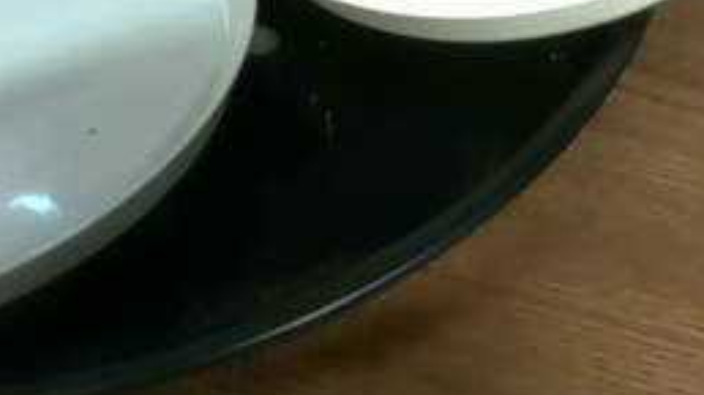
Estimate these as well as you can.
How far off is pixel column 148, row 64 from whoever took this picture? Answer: 24.9 centimeters.
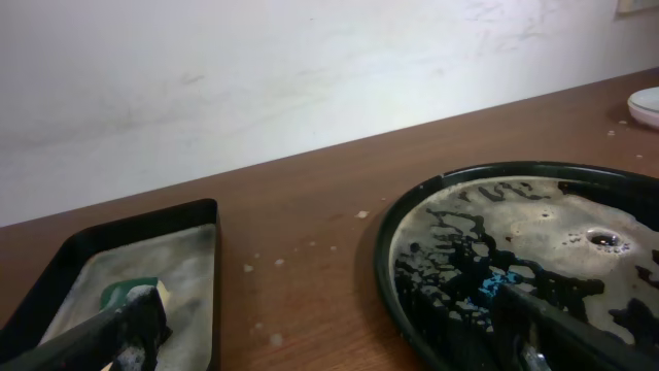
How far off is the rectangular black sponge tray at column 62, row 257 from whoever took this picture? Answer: 38.7 centimeters.
